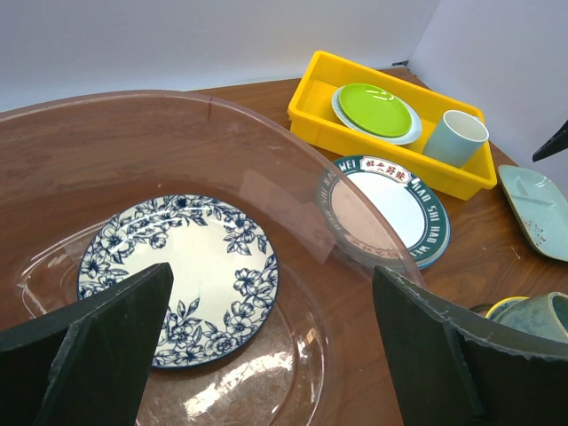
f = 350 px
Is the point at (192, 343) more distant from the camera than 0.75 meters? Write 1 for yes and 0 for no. 0
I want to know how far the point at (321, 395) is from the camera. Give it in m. 0.367 meters
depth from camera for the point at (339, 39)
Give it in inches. 30.2 inches
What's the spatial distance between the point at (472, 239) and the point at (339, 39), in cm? 51.3 centimeters
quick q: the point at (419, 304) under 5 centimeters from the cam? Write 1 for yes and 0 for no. 0
